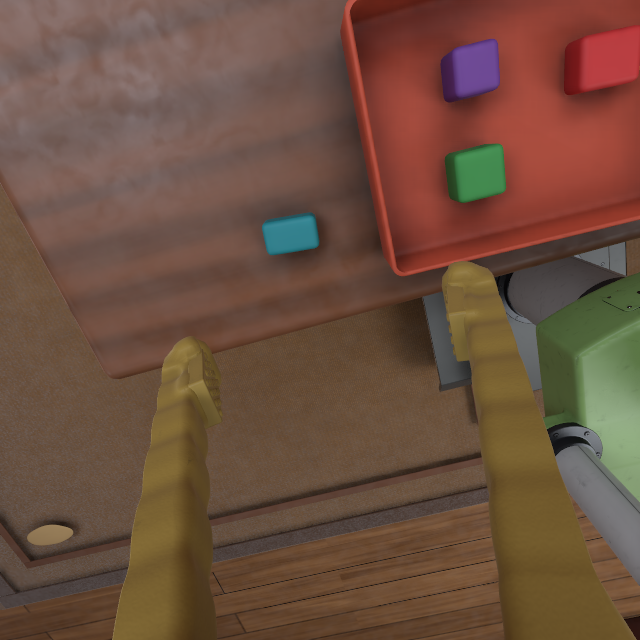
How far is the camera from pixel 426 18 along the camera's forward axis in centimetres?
32.4

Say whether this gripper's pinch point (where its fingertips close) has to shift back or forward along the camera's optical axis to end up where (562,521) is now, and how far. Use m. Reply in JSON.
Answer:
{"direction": "back", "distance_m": 0.113}

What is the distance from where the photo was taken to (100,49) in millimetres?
333

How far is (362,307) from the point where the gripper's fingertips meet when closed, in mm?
249

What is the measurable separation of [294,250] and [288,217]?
29 millimetres

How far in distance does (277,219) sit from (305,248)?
35 mm

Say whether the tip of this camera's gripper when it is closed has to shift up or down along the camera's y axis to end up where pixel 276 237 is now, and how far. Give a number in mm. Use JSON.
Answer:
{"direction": "up", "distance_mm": 75}

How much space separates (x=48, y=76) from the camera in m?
0.339

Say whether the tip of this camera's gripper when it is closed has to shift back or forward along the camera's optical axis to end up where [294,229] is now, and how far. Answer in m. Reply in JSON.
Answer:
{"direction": "forward", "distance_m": 0.188}

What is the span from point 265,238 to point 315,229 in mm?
45

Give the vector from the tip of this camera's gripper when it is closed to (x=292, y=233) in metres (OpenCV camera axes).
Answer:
(-0.027, -0.078, 0.190)

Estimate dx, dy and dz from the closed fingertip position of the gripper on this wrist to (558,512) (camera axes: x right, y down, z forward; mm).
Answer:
(33, 26, -112)

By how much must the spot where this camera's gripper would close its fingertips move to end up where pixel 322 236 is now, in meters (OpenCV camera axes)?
(0.000, -0.081, 0.217)

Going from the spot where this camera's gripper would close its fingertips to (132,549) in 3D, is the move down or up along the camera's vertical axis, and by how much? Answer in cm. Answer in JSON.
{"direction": "down", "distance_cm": 4.2}

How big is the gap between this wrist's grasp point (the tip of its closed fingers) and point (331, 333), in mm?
1083

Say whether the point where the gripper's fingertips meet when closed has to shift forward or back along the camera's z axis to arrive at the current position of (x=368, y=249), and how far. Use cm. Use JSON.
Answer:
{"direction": "forward", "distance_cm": 22.2}

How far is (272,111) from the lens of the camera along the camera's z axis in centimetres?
35.1

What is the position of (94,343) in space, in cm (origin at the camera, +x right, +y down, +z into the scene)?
(-23.3, 2.4, 43.0)

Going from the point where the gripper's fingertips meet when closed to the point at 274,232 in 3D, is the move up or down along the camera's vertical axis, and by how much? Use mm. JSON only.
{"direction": "up", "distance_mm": 79}

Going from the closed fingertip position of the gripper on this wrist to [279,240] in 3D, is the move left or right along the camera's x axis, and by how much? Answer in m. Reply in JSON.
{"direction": "left", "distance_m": 0.038}
